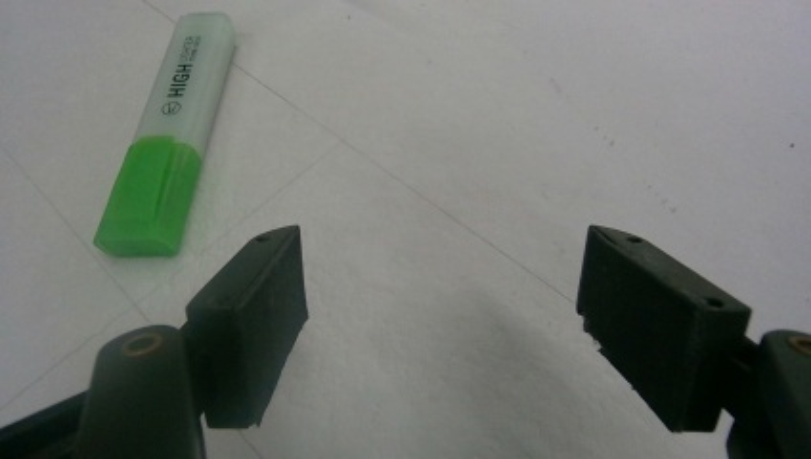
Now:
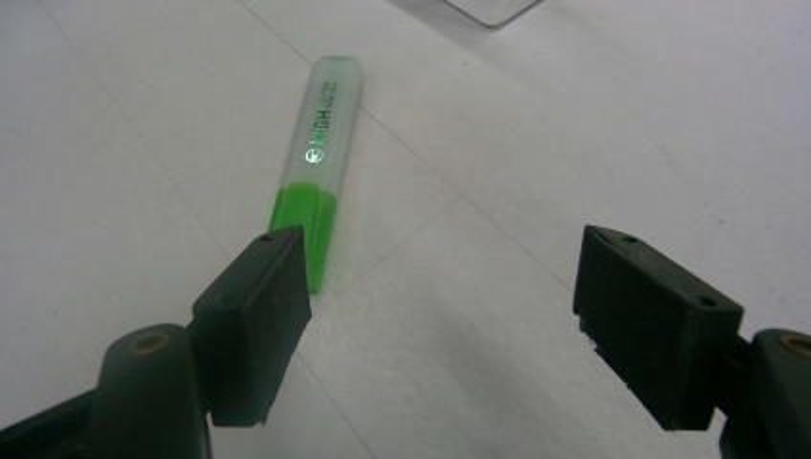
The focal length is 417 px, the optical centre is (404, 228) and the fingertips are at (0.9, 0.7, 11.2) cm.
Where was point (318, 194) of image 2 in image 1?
[174, 146]
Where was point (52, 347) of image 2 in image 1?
out of view
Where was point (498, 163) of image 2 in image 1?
[382, 107]
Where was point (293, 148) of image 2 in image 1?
[148, 102]
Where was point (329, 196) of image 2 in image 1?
[190, 149]
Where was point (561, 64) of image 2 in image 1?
[447, 12]
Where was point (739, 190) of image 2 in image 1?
[627, 112]
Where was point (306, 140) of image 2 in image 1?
[163, 93]
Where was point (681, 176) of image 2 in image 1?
[571, 105]
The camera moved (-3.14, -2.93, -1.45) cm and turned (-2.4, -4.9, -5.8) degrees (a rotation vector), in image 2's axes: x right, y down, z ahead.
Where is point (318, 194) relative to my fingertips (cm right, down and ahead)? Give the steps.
In image 1: (174, 146)
Lens distortion: small
Without the rotation = (174, 146) rotated by (2.4, 4.9, 5.8) degrees = (226, 111)
Shift in x = 226 - 318 = -92 px
Pixels from centre = 226 - 404 = -178 px
Depth = (focal length × move right - pixels from centre × move ahead) / shift = (417 × (-3.14) - (-178) × (-1.45)) / (-92) = (-1309.38 - 258.1) / (-92) = -1567.48 / (-92) = 17.0 cm
Right of the camera = (x - centre x) × depth / focal length = (318 - 404) × 17.0 / 417 = -3.5 cm
Down from the camera = (y - centre y) × depth / focal length = (194 - 228) × 17.0 / 417 = -1.4 cm
Offset = (right, down, depth) - fingertips = (-3.5, -1.4, 17.0) - (0.9, 0.7, 11.2) = (-4.4, -2.1, 5.8) cm
Between the fingers? no
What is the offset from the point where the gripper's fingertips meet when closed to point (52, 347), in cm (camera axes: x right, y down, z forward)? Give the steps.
In image 1: out of view, so can't triangulate
Depth ≈ 15.4 cm
Right of the camera = (x - centre x) × depth / focal length = (52 - 404) × 15.4 / 417 = -13.0 cm
Down from the camera = (y - centre y) × depth / focal length = (347 - 228) × 15.4 / 417 = 4.4 cm
Offset = (right, down, depth) - fingertips = (-13.0, 4.4, 15.4) - (0.9, 0.7, 11.2) = (-13.9, 3.7, 4.2) cm
Between the fingers? no
